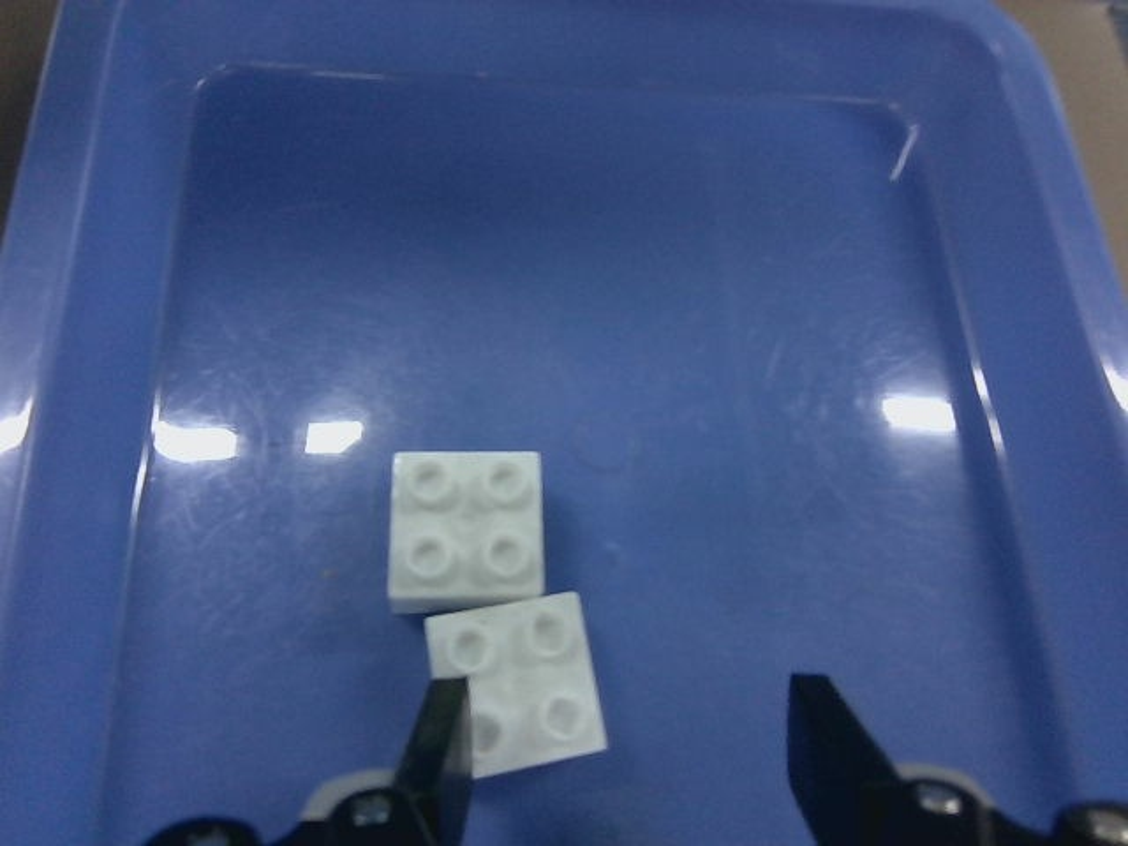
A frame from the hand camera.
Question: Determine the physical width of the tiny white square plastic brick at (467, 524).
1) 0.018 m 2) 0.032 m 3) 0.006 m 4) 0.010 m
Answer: 2

